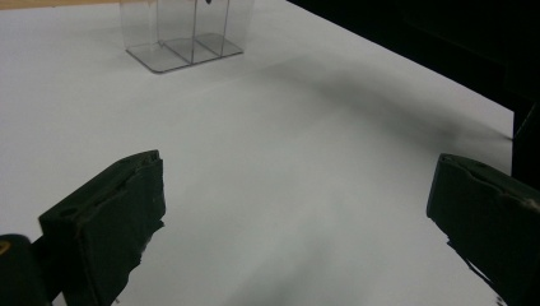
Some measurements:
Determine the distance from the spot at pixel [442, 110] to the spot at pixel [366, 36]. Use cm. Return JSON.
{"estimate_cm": 28.3}
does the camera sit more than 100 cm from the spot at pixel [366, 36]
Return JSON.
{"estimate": false}
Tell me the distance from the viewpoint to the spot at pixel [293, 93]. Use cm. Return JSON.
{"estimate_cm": 30.5}
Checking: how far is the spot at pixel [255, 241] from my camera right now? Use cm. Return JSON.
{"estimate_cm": 16.7}
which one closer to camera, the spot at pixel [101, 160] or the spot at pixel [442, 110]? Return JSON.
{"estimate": "spot at pixel [101, 160]"}
